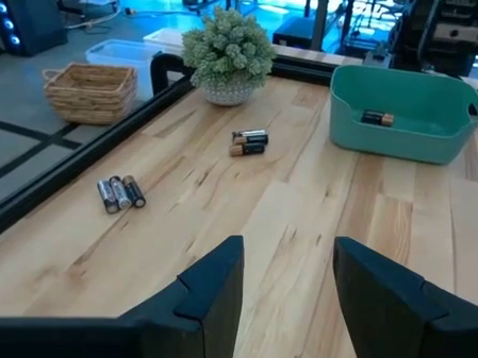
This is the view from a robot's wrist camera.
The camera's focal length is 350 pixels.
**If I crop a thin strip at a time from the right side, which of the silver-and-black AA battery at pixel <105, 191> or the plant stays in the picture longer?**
the silver-and-black AA battery

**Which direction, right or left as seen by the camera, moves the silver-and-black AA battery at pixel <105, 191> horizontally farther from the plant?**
left

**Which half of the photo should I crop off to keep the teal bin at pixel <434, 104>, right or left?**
left

